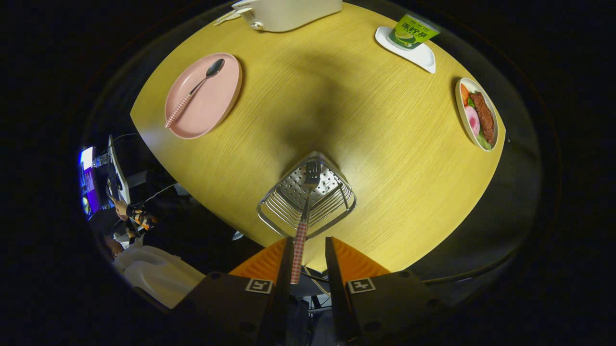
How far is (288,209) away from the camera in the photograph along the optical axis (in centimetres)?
26.8

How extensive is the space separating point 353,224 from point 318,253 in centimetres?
10.7

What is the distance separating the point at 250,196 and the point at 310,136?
0.519 feet

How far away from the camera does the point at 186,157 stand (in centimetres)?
25.2

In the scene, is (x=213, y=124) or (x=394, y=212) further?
(x=394, y=212)

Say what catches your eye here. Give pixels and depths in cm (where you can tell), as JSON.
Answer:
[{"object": "pink plate", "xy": [219, 113], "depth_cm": 21.8}, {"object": "matching spoon", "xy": [215, 68]}, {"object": "wire cutlery holder", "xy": [327, 184]}, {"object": "checked-handled fork", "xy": [303, 225]}]

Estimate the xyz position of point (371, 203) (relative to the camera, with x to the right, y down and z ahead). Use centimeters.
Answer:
(10.6, 5.0, 26.3)

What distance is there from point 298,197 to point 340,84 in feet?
0.726

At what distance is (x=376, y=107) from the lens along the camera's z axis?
210mm

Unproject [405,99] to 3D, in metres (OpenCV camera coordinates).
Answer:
(0.157, -0.155, 0.197)

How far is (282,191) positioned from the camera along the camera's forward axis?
0.836 feet

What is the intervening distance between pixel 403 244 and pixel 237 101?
0.480 meters

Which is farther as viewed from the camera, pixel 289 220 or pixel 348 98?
pixel 289 220

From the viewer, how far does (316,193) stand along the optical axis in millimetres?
257

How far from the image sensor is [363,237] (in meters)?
0.288

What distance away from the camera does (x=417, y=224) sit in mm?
273

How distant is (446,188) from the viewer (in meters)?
0.241
